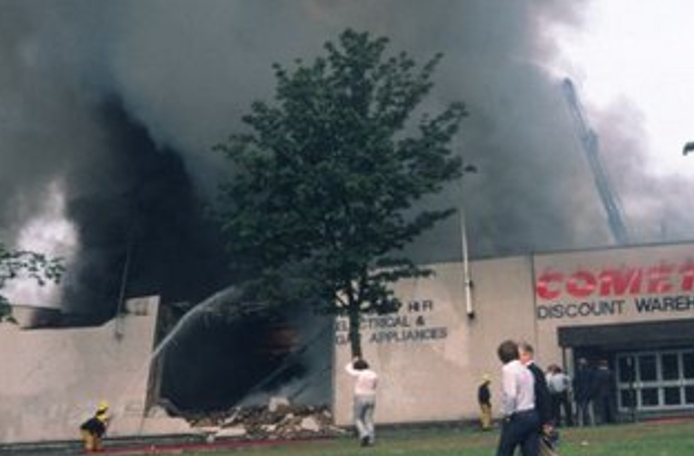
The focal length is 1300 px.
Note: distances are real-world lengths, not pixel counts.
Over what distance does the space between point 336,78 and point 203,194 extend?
27.1 metres

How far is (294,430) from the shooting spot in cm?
4897

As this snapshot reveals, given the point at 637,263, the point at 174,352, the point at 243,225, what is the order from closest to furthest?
the point at 243,225
the point at 637,263
the point at 174,352

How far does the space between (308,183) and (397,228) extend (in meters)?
2.89

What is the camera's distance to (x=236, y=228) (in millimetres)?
38123

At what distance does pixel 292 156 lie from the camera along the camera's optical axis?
37683 mm

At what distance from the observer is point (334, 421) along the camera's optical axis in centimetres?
5126

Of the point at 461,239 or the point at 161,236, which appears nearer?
the point at 461,239

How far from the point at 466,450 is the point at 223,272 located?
130 feet

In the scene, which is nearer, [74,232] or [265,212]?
[265,212]

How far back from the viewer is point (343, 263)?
37126 millimetres

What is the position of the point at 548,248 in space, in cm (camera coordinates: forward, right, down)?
(6253, 972, 97)

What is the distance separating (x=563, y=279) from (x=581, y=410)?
1170cm

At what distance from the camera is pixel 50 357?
5686 centimetres

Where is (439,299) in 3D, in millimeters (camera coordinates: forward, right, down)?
(51908, 3685, 2838)

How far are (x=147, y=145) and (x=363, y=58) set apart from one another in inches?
1160

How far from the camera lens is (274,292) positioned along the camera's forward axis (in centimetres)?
3827

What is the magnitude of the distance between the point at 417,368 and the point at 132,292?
61.2 ft

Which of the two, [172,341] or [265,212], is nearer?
[265,212]

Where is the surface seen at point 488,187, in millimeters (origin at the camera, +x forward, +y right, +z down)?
(62520, 6803, -1927)

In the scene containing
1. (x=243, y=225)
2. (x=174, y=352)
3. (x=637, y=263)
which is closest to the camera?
(x=243, y=225)

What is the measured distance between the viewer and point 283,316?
6117 cm

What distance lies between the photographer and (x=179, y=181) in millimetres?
66329
